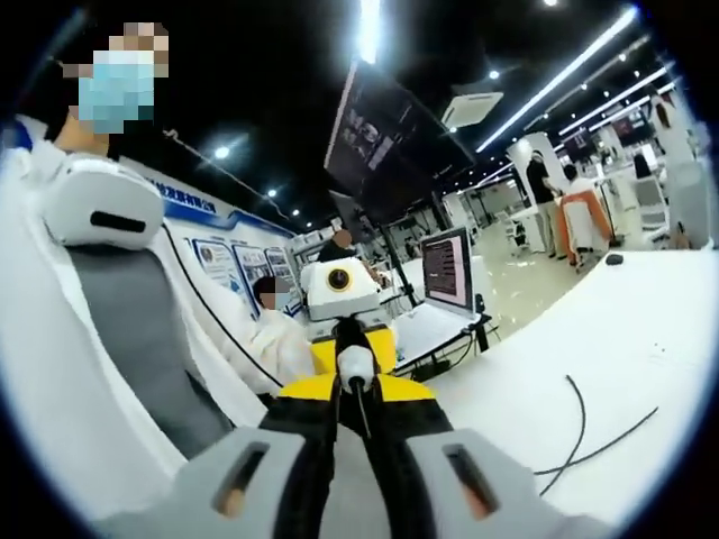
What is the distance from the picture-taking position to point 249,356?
324 mm

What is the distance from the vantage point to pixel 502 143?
461.4 cm

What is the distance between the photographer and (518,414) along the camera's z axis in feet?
1.104

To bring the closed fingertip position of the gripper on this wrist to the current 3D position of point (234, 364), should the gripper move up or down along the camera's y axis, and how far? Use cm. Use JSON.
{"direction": "down", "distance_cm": 8.7}

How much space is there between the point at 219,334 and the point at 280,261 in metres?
3.891

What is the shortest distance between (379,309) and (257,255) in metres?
3.300

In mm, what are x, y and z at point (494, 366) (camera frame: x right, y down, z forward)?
(377, 264, 539)

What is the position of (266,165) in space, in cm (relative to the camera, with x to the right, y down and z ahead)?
(-136.1, -157.1, 309.8)

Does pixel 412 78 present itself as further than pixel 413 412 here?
Yes

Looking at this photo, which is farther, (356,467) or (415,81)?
(415,81)

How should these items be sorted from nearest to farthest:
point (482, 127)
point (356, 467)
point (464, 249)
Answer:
1. point (356, 467)
2. point (464, 249)
3. point (482, 127)

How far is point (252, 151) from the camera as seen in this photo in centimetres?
264.8

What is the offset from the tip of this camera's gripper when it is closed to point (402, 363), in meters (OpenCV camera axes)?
(0.103, 0.162, 0.414)

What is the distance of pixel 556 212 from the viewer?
2.413 m

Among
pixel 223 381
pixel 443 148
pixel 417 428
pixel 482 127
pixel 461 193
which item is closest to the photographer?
pixel 417 428

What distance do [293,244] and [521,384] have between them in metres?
4.922

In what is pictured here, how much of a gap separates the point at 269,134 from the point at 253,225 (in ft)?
4.930

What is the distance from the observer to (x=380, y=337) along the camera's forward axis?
0.164m

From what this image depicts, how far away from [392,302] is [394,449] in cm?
148.3

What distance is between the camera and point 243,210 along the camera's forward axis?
3380 millimetres

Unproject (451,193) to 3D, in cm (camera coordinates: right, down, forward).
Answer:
(234.8, -196.8, 547.8)

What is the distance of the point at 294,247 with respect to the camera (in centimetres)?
491.4

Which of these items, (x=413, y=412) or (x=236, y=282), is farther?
(x=236, y=282)

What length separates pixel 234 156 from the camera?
2578 mm

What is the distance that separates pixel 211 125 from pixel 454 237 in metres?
2.746

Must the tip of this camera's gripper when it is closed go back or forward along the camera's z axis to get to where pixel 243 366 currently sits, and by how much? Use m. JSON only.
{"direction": "forward", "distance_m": 0.199}

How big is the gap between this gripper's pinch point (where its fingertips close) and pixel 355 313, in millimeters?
126
